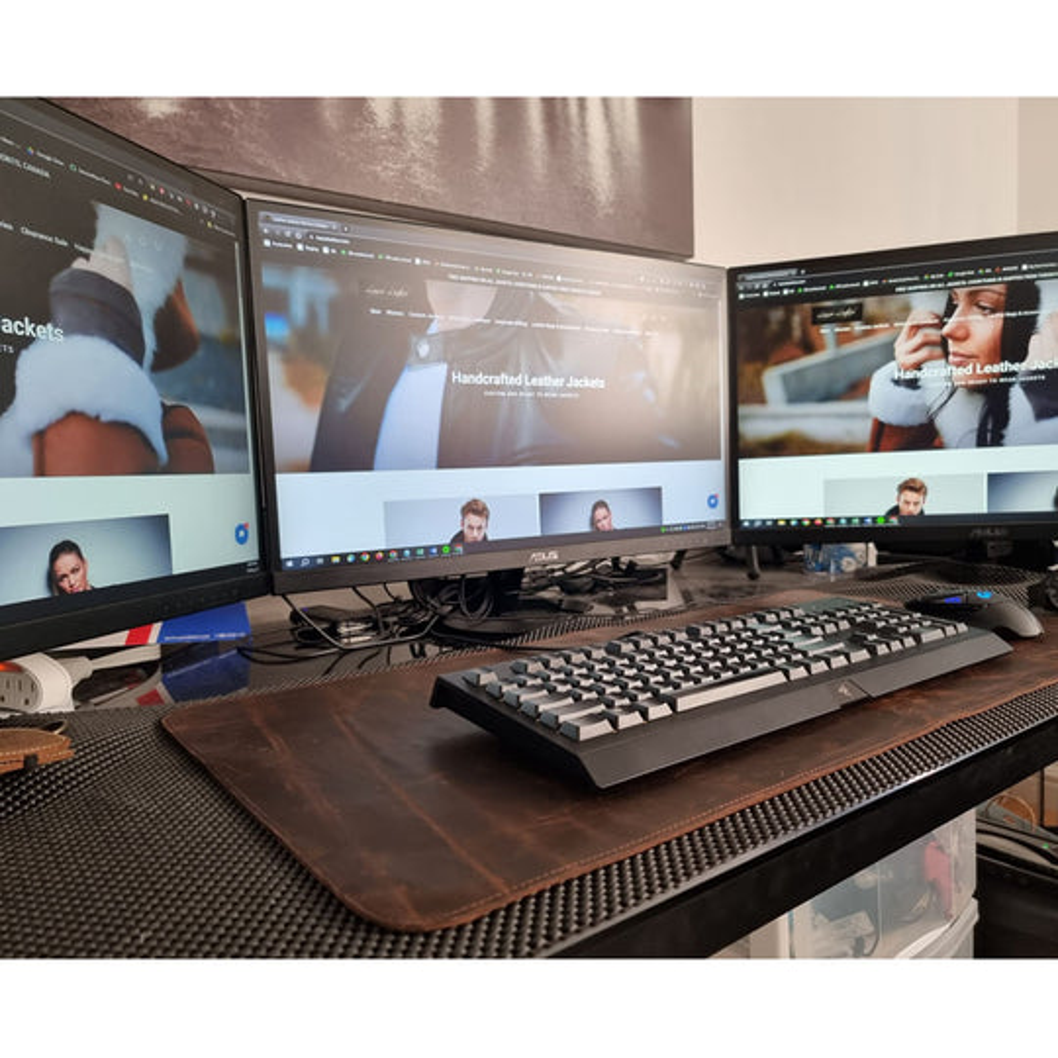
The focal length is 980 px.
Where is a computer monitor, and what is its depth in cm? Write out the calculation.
Location: (479, 400)
Opposite edges: (263, 373), (725, 428)
Span in the image = √((725 - 263)² + (428 - 373)²) = 465 px
Physical span ≈ 49.8 cm
Depth = focal length · physical span / span in the image = 980 · 49.8 / 465 = 105.0 cm
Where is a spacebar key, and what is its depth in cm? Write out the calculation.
Location: (721, 690)
Opposite edges: (665, 702), (784, 676)
Span in the image = √((784 - 665)² + (702 - 676)²) = 122 px
Physical span ≈ 8.9 cm
Depth = focal length · physical span / span in the image = 980 · 8.9 / 122 = 71.5 cm
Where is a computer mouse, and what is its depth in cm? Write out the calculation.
Location: (982, 612)
Opposite edges: (904, 604), (1041, 625)
Span in the image = √((1041 - 904)² + (625 - 604)²) = 139 px
Physical span ≈ 13.4 cm
Depth = focal length · physical span / span in the image = 980 · 13.4 / 139 = 94.5 cm
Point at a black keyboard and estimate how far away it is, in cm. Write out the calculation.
Location: (706, 684)
Opposite edges: (432, 704), (1004, 641)
Span in the image = √((1004 - 432)² + (704 - 641)²) = 575 px
Physical span ≈ 43.7 cm
Depth = focal length · physical span / span in the image = 980 · 43.7 / 575 = 74.5 cm
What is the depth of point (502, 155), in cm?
135.7
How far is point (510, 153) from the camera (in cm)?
136.4
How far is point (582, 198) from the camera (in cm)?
145.6
